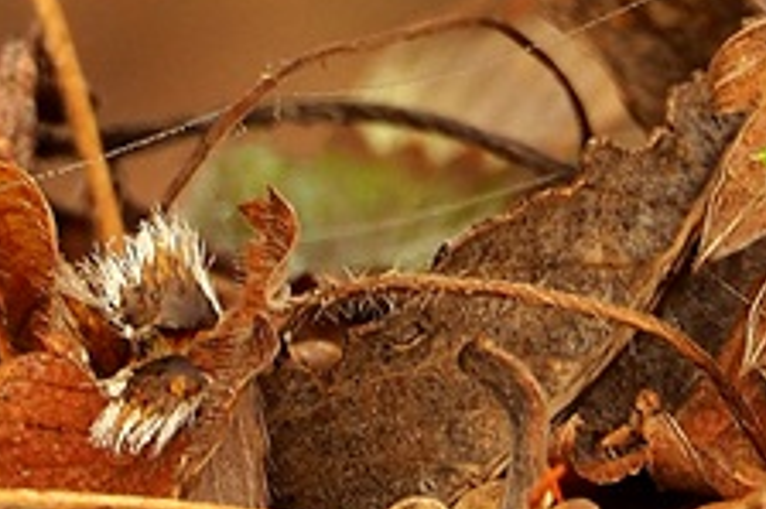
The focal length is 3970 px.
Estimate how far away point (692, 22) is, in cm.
25.3
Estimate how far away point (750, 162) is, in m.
0.223
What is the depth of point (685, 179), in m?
0.226
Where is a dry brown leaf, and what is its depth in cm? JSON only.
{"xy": [418, 336], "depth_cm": 22.4}
